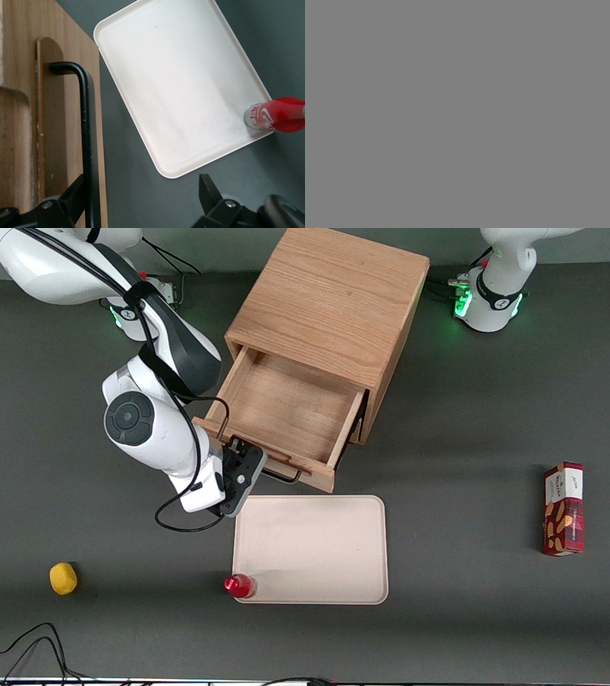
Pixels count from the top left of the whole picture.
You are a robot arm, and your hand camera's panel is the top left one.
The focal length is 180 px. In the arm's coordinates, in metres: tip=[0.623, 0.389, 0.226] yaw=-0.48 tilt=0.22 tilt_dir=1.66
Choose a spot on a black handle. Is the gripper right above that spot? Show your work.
Black handle: at (85, 137)
Where the gripper would land: (165, 145)
Error right in the image ≈ -0.037 m
Error up in the image ≈ 0.036 m
Image right, in the arm's axes = (cos(yaw), sin(yaw)) = (cos(-0.48), sin(-0.48)) = (0.887, -0.462)
Image up, in the arm's axes = (-sin(yaw), cos(yaw)) = (0.462, 0.887)
Move = error right × image right + error up × image up = -0.037 × (0.887, -0.462) + 0.036 × (0.462, 0.887) = (-0.016, 0.049) m
Target = tip + move = (0.623, 0.389) + (-0.016, 0.049) = (0.607, 0.438) m
Length of the move = √((-0.016)² + 0.049²) = 0.052 m
Lined up (within 0.02 m)? 0.052 ≥ 0.02, so no
